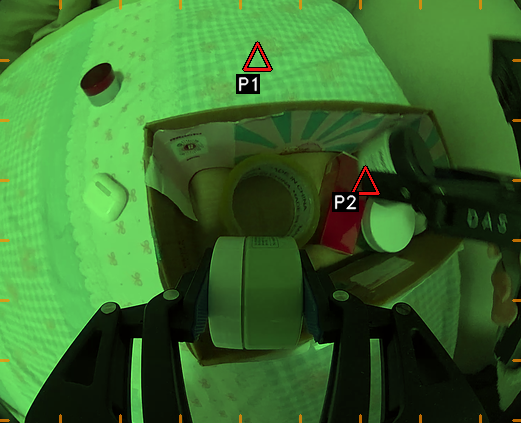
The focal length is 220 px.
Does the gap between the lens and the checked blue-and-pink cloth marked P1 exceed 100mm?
yep

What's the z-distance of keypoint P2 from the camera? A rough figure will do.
roughly 160mm

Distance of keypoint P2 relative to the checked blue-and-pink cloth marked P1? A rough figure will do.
roughly 258mm

